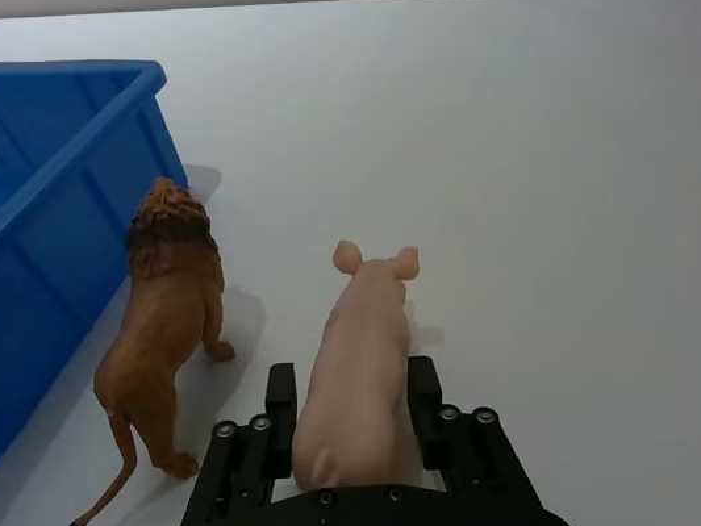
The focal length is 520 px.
Q1. which is nearer, the white table at (576, 193) or the pink pig figurine at (366, 326)
A1. Closer: the pink pig figurine

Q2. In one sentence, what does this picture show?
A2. A black gripper is positioned around a pink toy pig on a white surface, with a toy lion and a blue plastic bin to the left.

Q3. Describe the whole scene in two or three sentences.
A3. Two toy animals, a brown lion and a pink pig, stand on a plain white surface, both facing away from the camera. The pig is between the two black fingers of a gripper at the bottom of the view, while the lion is beside a blue plastic bin on the left. The right side of the surface is empty.

Q4. Tell me the distance between the camera and the brown lion figurine at (170, 326).
A4. Somewhere near 17.0 cm.

Q5. please estimate depth for the spot at pixel (258, 3)
A5. Somewhere near 49.3 cm.

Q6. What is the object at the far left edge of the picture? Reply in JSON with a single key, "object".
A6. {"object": "blue plastic bin"}

